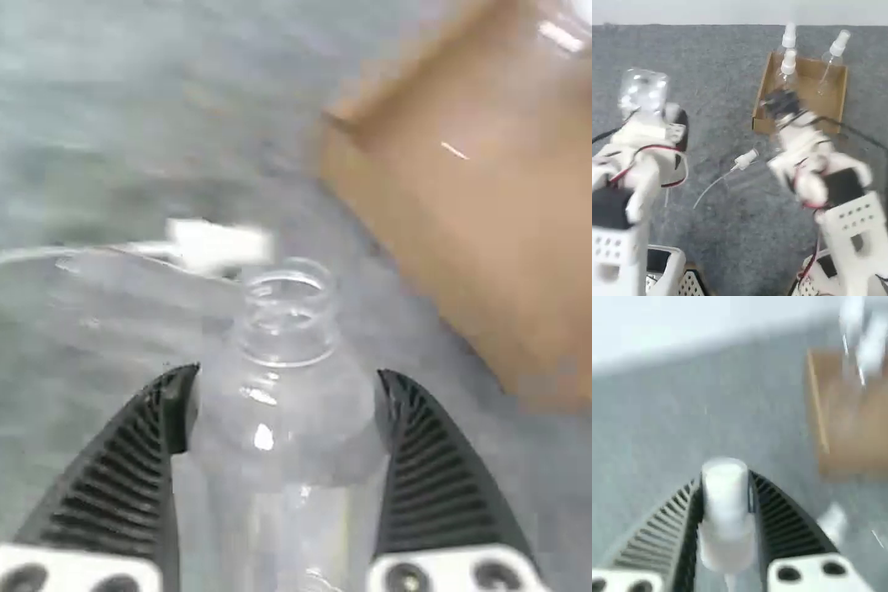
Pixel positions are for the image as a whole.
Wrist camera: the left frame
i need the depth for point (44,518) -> The camera sees point (44,518) at a depth of 8.4 cm.
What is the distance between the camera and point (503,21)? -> Looking through the camera, point (503,21) is about 36.4 cm away.
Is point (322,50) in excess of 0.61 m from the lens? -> no
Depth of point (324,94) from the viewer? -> In this image, the depth of point (324,94) is roughly 34.1 cm.
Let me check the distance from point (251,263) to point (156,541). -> The distance from point (251,263) to point (156,541) is 22.3 cm.
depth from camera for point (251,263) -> From where the picture was taken, point (251,263) is about 29.9 cm away.
